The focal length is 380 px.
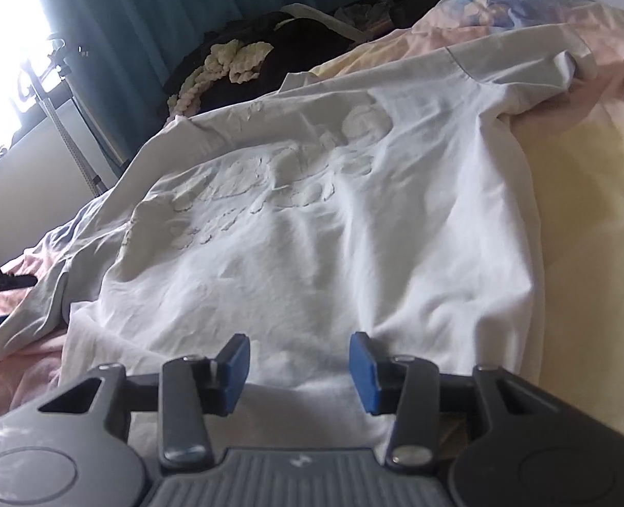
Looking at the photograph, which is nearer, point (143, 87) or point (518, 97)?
point (518, 97)

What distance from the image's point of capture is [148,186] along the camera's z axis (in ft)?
1.384

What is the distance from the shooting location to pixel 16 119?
1.278 metres

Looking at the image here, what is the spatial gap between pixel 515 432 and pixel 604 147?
0.237 m

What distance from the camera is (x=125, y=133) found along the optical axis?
1.335 m

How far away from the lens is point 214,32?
4.339 ft

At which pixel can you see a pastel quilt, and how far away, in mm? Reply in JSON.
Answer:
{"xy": [617, 207], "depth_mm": 153}

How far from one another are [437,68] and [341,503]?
1.179 feet

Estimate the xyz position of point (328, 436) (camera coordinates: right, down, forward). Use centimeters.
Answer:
(0.6, 6.2, 11.9)

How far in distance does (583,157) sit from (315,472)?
0.245 metres

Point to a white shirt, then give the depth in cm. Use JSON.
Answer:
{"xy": [334, 239], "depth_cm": 22.7}

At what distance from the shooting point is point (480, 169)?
0.180 meters

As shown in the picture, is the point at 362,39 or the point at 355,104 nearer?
the point at 355,104

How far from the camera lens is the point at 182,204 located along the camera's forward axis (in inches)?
13.71

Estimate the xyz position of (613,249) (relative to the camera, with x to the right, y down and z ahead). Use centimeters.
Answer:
(14.1, -0.2, 13.9)

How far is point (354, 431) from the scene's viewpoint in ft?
0.389

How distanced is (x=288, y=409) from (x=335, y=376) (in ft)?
0.071

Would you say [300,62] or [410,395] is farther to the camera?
[300,62]

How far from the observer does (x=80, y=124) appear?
1140 mm
